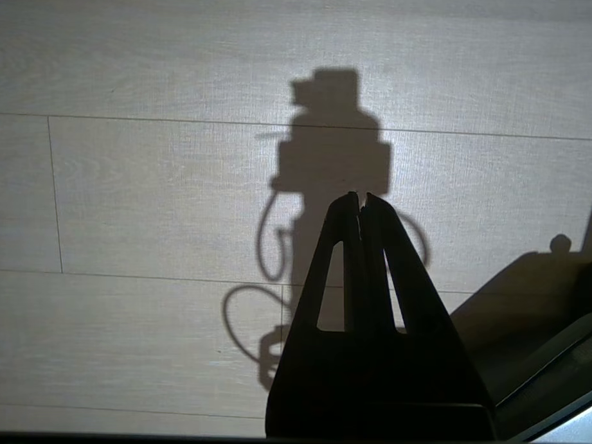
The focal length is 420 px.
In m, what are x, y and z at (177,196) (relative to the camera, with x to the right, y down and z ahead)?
(-0.144, -0.031, 0.524)

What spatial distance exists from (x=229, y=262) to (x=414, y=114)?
28.7 centimetres

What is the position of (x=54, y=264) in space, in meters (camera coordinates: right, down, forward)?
(-0.311, 0.055, 0.559)

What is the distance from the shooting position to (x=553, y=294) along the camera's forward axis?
1.669ft

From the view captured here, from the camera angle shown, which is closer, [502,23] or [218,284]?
[502,23]

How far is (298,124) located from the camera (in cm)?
49.3

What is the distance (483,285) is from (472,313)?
0.128 ft

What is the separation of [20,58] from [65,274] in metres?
0.26

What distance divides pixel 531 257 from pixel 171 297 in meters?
0.46

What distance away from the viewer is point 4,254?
1.850 feet

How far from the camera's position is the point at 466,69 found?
1.525 feet

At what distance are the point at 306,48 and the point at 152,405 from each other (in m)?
0.51

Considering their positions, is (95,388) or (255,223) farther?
(95,388)

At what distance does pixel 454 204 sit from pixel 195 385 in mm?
416

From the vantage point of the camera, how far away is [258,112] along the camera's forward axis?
0.49 meters

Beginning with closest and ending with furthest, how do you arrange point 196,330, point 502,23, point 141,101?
point 502,23
point 141,101
point 196,330

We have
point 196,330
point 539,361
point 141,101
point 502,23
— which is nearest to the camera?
point 539,361

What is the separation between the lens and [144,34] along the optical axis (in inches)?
19.23

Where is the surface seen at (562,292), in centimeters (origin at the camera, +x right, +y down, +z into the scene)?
(33.7, 8.9, 50.7)

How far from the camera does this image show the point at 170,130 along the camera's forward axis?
1.666 feet

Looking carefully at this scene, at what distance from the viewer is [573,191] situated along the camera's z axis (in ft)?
1.58

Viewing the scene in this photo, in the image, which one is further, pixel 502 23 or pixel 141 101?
pixel 141 101

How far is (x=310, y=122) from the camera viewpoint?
19.37 inches
